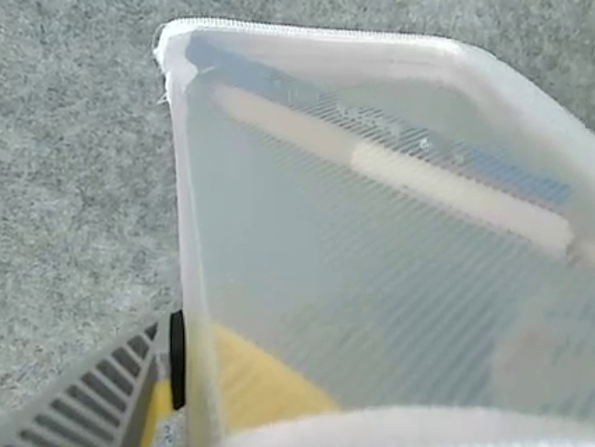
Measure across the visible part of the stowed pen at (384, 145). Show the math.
Real span ≈ 16.8 cm
Edges: (191, 64), (572, 225)
Span in the image = √((572 - 191)² + (225 - 64)²) = 414 px
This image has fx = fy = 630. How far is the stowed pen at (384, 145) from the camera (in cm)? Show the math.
Depth = focal length × real span / span in the image = 630 × 16.8 / 414 = 25.6 cm
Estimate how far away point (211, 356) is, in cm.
11.6
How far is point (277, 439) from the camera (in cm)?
9.0
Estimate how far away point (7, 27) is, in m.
0.240
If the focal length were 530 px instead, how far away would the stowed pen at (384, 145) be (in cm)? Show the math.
Depth = focal length × real span / span in the image = 530 × 16.8 / 414 = 21.5 cm
